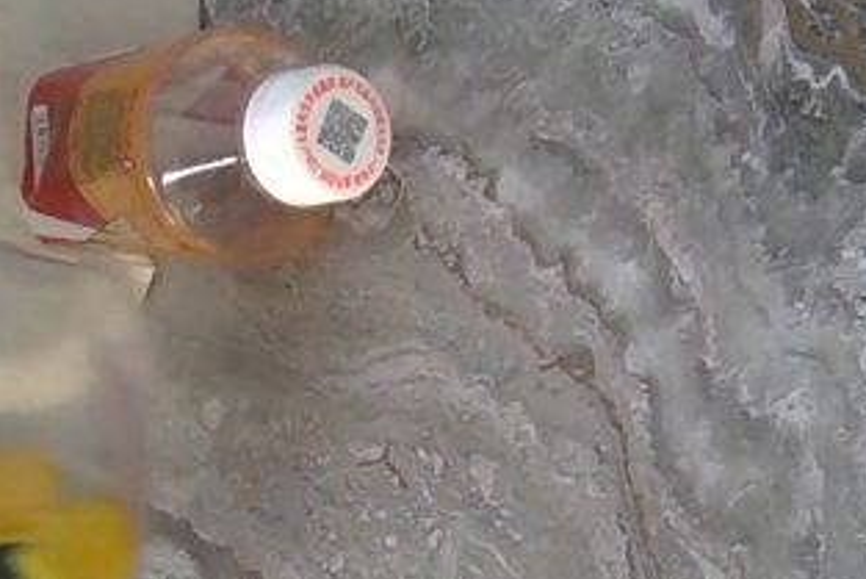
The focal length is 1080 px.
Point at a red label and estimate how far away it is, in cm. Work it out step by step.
Position in the image: (62, 153)
Edge pixels: (100, 61), (105, 241)
Span in pixels = sqrt((105 - 100)**2 + (241 - 61)**2) = 180 px
Physical span ~ 4.7 cm
Depth = focal length * physical span / span in pixels = 1080 * 4.7 / 180 = 28.2 cm
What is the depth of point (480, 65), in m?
0.248
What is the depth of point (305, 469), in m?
0.289
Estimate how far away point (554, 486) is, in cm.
21.6
